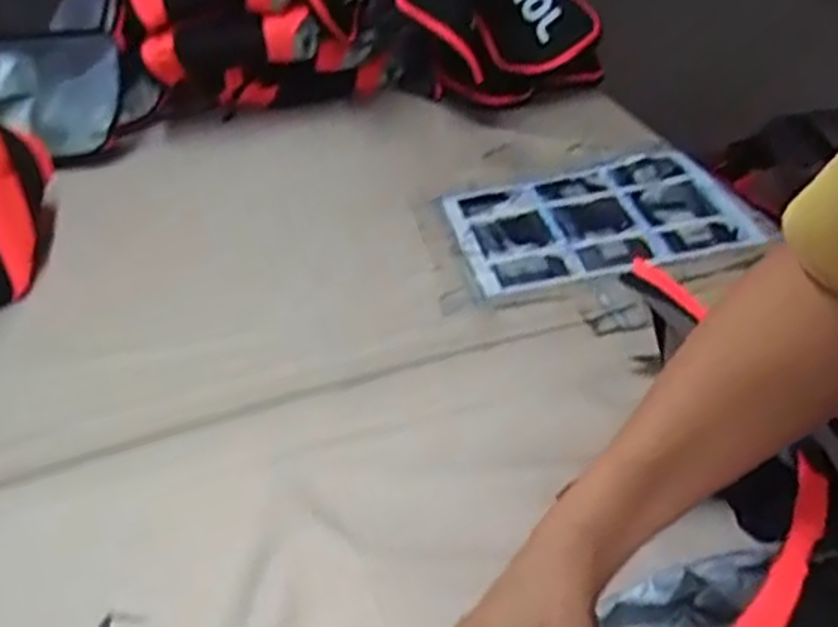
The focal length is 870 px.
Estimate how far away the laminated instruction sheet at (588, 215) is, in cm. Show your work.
Edges: (458, 247), (734, 194)
Actual size ≈ 30.9 cm
Apparent size = √((734 - 458)² + (247 - 194)²) = 281 px
Distance from the camera = focal length × actual size / apparent size = 870 × 30.9 / 281 = 95.7 cm
